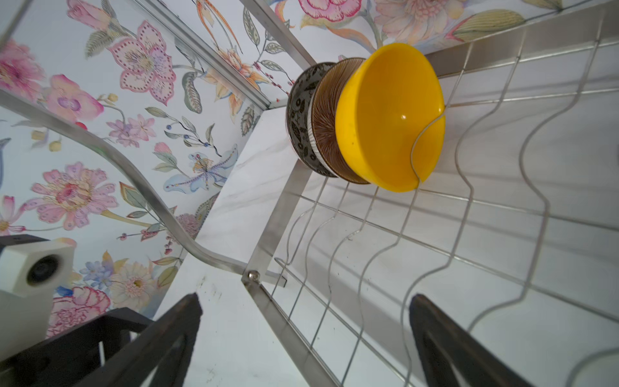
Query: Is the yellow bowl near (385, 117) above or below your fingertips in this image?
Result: Above
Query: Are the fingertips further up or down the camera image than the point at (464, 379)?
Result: Up
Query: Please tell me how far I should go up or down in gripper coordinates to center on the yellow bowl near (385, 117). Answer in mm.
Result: 52 up
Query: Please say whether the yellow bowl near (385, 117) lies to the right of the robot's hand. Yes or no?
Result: Yes
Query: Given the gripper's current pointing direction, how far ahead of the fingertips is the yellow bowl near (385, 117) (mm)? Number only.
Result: 139
